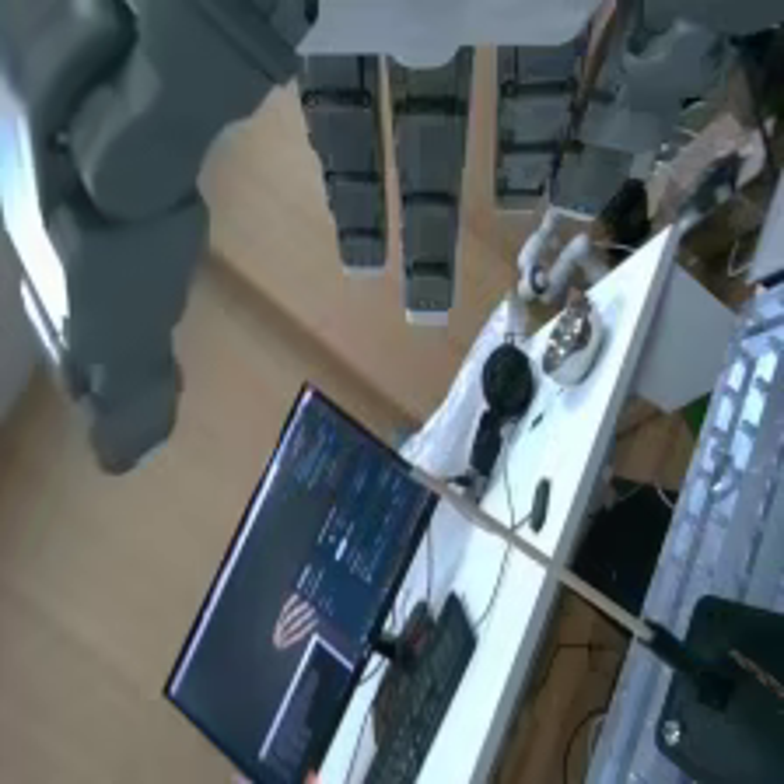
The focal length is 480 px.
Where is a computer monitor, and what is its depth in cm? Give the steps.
Position in the image: (316, 596)
Edge pixels: (226, 559), (379, 629)
Size in pixels = sqrt((379 - 226)^2 + (629 - 559)^2) = 168 px
Actual size: about 32.6 cm
Depth = focal length * actual size / size in pixels = 480 * 32.6 / 168 = 93.1 cm
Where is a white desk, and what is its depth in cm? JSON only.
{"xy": [509, 656], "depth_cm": 60.2}
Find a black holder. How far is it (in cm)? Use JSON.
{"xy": [722, 673], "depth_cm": 23.6}
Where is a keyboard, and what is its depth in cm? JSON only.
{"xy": [425, 691], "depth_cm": 76.8}
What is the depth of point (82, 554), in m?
2.586
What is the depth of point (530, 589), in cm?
63.0
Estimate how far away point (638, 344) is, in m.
0.673
